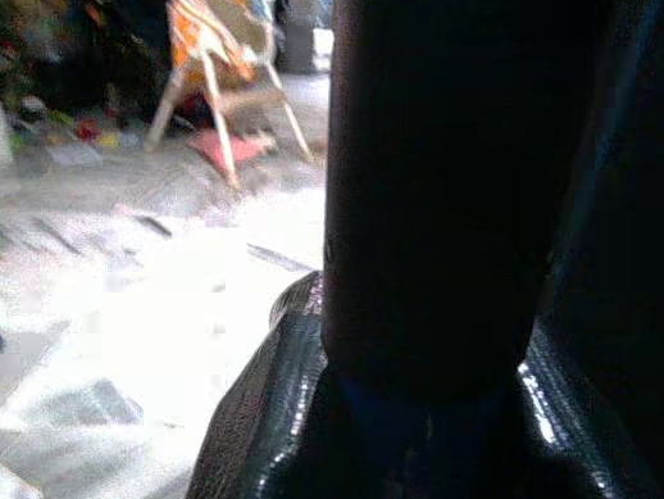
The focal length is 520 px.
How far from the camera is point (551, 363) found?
63mm

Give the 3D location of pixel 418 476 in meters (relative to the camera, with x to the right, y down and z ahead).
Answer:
(0.011, 0.028, 0.062)

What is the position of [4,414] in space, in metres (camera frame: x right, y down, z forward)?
(-0.693, 0.351, 1.118)

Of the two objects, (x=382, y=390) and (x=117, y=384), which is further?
(x=117, y=384)

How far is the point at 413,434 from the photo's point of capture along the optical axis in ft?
0.197

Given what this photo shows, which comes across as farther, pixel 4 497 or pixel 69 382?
pixel 69 382

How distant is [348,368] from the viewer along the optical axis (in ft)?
0.198

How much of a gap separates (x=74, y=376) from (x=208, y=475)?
1.336 metres

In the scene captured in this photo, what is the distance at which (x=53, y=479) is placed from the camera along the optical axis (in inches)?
39.07

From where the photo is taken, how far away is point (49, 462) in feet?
3.362

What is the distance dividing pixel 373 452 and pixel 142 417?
1.199 metres

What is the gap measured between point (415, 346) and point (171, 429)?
1.173 metres

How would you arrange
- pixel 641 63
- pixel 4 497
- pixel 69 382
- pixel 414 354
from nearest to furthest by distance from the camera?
pixel 414 354 → pixel 641 63 → pixel 4 497 → pixel 69 382

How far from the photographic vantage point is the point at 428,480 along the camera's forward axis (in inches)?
2.46

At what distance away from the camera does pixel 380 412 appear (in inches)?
2.37

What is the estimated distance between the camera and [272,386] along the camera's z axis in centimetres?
6.0

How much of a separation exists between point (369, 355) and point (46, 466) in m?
1.180

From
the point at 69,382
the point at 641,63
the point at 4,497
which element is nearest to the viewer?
the point at 641,63

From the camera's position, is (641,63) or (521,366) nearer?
(521,366)

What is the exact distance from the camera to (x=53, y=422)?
43.63 inches

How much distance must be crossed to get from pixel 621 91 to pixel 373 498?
0.585 metres

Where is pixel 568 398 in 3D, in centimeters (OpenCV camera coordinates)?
(2.8, 1.7, 5.9)
